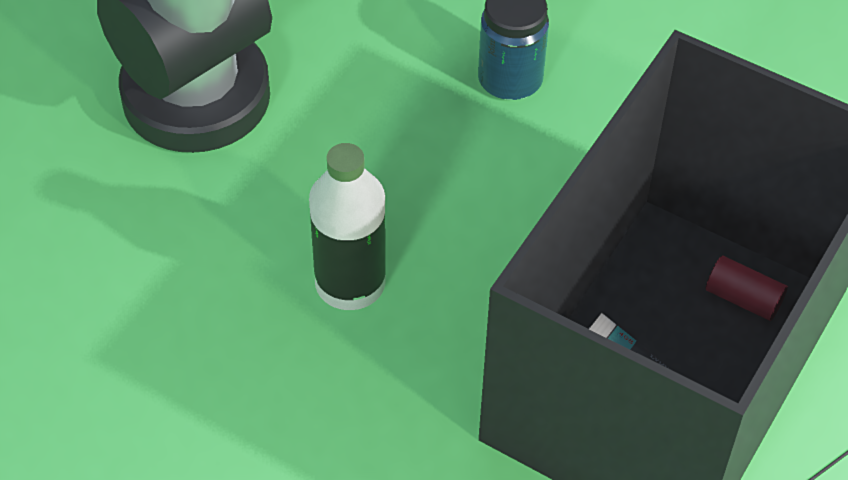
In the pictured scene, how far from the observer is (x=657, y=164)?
4.918 ft

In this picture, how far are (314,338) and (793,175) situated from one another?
0.426m

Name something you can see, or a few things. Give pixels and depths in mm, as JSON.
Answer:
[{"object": "bottle", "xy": [348, 231], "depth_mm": 1382}]

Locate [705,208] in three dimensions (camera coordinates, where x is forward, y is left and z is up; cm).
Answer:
(150.7, -25.0, 2.8)

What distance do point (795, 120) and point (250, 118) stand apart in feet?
1.653

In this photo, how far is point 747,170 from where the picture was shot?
1.440 meters

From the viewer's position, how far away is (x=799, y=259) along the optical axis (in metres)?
1.487

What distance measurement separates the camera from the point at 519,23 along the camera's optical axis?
154.0cm

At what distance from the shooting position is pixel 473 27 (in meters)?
1.674

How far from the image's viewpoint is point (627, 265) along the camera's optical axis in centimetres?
150.3

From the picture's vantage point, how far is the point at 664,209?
153.9cm

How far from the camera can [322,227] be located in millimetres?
1390

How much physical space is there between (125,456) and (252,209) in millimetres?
269

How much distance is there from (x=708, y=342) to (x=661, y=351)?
0.138 feet

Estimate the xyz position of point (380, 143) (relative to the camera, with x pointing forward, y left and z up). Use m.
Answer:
(1.586, 0.041, 0.090)

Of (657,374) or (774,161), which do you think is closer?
(657,374)

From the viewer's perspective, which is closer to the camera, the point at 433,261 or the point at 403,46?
the point at 433,261

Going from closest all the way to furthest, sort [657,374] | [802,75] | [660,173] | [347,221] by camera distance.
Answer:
[657,374] < [347,221] < [660,173] < [802,75]
